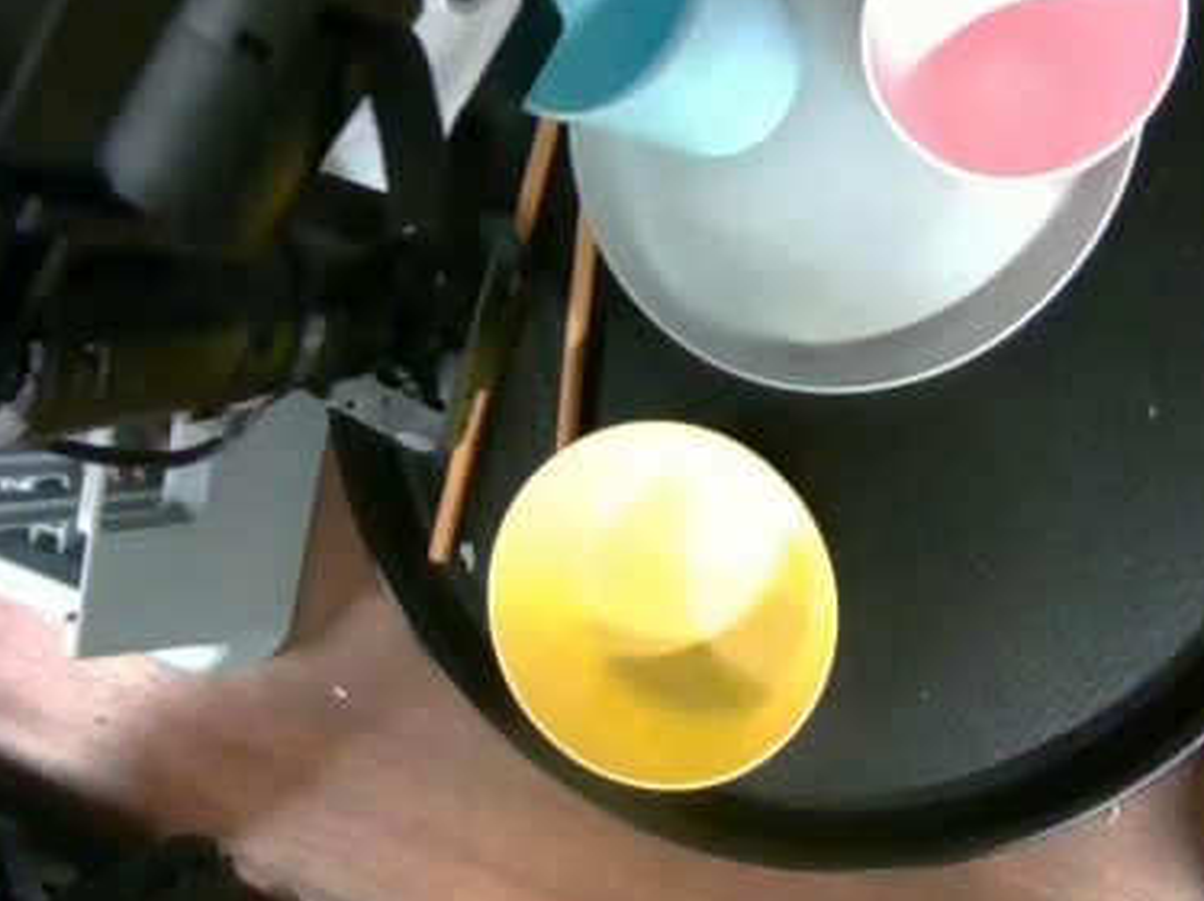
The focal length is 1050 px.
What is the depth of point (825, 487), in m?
0.371
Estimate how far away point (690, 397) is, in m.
0.382
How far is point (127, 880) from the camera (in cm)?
8.0
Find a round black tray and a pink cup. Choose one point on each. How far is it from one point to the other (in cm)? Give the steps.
Round black tray: pixel (1092, 500), depth ≈ 34.5 cm
Pink cup: pixel (1028, 27), depth ≈ 27.3 cm
Offset across the image ≈ 13.0 cm
Depth offset = 34.5 − 27.3 = 7.2 cm
Distance = √(offset across the image² + depth offset²) = √(13.0² + 7.2²) = 14.9 cm
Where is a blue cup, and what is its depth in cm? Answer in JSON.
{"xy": [667, 75], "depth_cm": 28.0}
